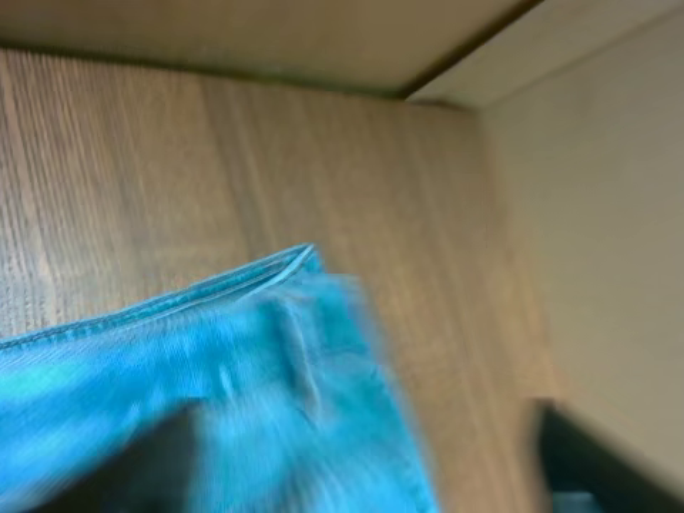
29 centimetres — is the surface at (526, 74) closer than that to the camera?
no

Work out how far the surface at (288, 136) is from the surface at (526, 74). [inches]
It's about 8.7 inches.

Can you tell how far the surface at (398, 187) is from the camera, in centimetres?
That's 34.1 centimetres.

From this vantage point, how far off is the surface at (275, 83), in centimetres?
The camera is 29.5 centimetres from the surface at (275, 83).

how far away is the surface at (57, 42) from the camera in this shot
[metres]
About 0.215 metres.

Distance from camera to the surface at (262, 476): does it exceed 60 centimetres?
no

